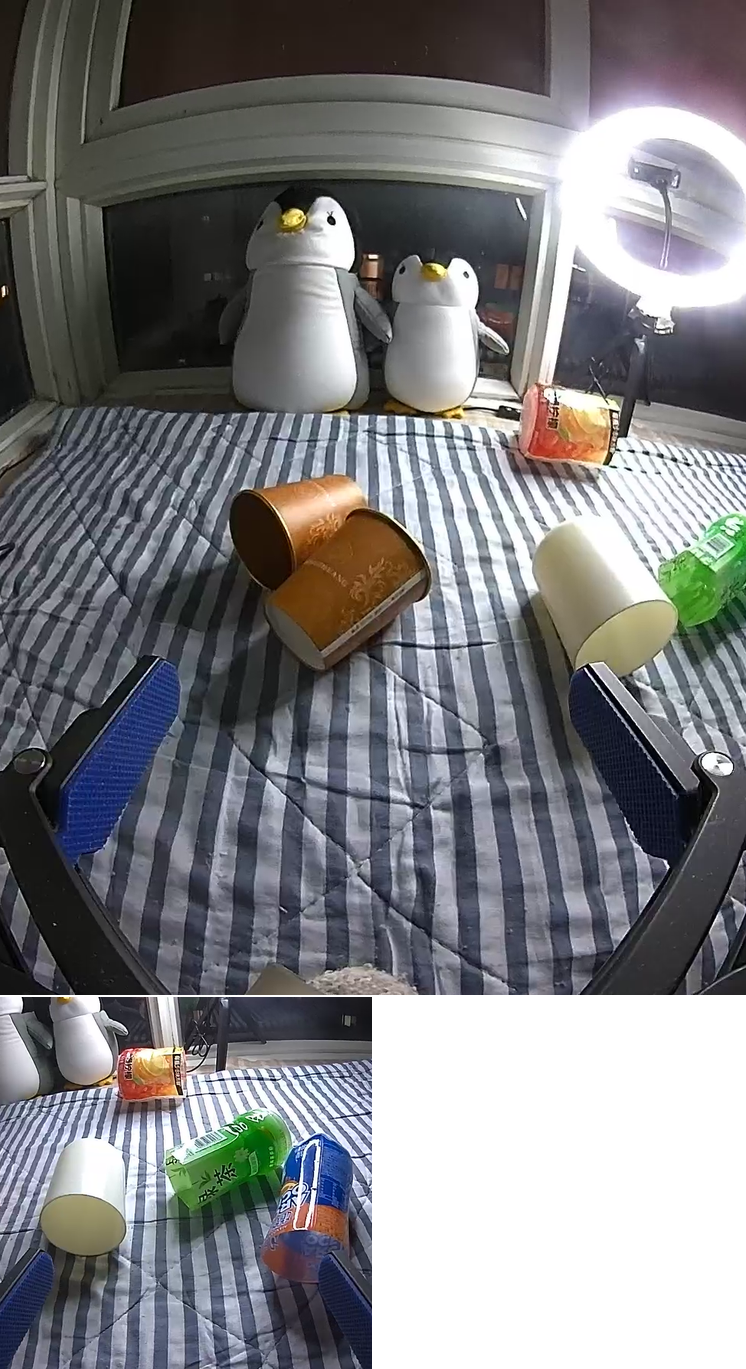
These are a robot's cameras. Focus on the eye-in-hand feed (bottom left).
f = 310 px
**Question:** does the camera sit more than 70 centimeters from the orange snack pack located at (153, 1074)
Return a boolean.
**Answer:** false

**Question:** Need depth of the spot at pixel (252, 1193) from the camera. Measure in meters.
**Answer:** 0.315 meters

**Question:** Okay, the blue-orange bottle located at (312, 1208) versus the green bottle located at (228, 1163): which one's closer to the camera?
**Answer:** the blue-orange bottle

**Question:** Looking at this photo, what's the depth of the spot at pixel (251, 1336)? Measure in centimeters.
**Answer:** 20.4 centimeters

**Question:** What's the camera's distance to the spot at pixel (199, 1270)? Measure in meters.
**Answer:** 0.254 meters

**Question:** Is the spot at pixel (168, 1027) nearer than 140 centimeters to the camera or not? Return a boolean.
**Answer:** true

